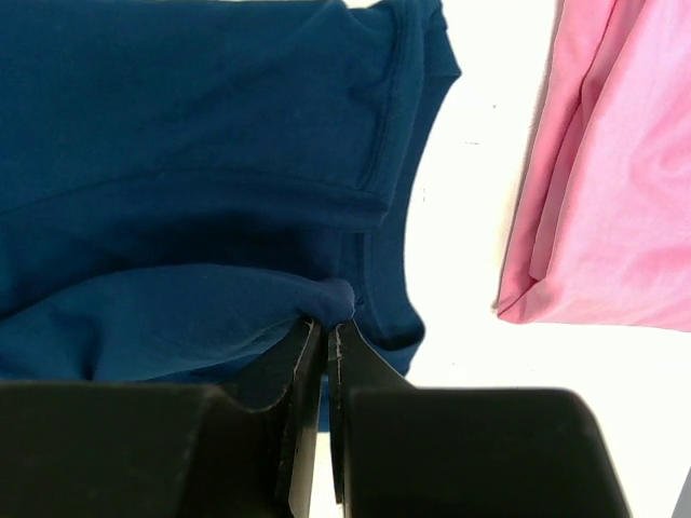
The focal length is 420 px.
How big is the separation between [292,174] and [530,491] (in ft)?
0.646

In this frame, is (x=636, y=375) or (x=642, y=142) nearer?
(x=642, y=142)

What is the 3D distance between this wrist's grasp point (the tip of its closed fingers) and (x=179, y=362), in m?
0.092

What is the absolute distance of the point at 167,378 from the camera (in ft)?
0.719

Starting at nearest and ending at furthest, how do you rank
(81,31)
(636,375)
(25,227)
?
(81,31)
(25,227)
(636,375)

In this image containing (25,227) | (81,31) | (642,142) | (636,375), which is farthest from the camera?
(636,375)

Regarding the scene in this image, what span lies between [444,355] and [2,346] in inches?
9.68

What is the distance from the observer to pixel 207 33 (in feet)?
0.621

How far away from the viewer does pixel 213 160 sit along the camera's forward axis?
8.12 inches

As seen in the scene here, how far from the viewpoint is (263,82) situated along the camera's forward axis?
0.199m

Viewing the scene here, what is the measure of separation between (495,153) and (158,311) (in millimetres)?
195

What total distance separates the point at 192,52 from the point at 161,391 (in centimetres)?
19.7

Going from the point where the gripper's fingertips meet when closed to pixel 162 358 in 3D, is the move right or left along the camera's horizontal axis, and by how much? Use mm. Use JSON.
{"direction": "left", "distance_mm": 81}

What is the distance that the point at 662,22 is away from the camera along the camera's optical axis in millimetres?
198

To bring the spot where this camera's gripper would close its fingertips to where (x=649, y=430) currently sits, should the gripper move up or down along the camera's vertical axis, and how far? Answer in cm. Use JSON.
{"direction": "down", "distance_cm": 11.7}

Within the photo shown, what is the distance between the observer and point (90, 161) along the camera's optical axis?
198 mm

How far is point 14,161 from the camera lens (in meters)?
0.192

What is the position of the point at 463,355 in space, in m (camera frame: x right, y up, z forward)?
(0.078, -0.060, 0.279)

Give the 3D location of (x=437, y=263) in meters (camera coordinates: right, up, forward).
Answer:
(0.055, 0.001, 0.253)

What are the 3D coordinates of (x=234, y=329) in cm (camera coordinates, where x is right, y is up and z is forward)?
(-4.8, -2.8, 18.1)

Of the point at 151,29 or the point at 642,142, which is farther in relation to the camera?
the point at 642,142

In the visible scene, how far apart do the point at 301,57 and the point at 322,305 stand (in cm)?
12.5

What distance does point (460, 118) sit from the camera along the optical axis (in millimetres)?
227

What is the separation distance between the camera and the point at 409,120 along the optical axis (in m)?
0.209

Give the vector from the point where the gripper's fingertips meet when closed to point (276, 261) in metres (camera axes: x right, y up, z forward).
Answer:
(-0.030, 0.019, 0.077)

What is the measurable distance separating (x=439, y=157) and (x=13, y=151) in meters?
0.208

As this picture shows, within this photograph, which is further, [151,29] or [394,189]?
[394,189]
